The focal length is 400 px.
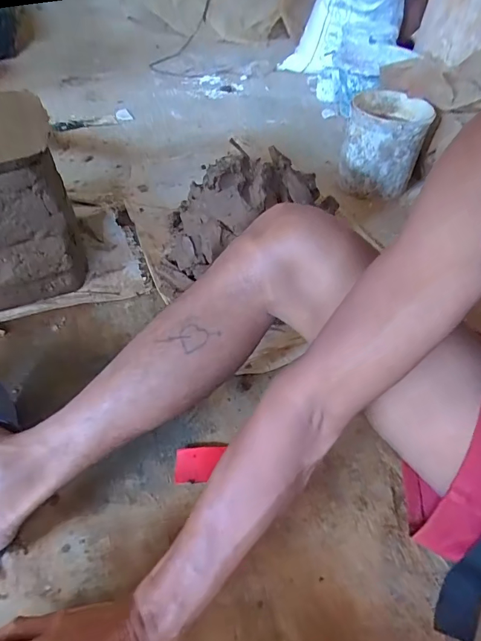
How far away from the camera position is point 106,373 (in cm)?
43.0

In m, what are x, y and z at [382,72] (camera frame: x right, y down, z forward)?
(0.355, -0.621, 1.007)

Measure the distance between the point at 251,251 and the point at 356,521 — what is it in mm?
348

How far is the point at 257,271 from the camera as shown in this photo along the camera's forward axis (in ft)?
1.339

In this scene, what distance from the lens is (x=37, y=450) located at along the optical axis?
1.341ft

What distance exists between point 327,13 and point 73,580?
1.610m

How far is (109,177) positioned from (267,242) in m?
0.719

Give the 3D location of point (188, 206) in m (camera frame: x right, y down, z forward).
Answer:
(-0.089, -0.196, 0.694)

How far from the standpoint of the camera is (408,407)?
0.397 metres

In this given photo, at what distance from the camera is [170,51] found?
1.751m

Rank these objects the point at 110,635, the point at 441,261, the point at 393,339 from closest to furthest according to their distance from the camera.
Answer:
the point at 441,261 → the point at 393,339 → the point at 110,635

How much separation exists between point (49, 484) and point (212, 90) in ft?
4.365

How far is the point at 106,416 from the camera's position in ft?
1.336

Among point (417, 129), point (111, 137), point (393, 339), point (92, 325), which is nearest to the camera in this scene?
point (393, 339)

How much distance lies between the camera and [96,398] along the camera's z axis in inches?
16.31

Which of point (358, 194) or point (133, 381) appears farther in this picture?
point (358, 194)

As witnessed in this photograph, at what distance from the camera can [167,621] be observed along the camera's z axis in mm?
341

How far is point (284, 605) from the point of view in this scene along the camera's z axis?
43.5 centimetres

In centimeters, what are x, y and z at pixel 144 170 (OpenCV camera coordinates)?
(-22.7, -35.6, 95.6)

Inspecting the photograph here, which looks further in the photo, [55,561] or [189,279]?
[189,279]

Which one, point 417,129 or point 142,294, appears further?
point 417,129

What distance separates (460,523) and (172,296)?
52.7 cm

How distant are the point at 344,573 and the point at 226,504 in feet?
0.680
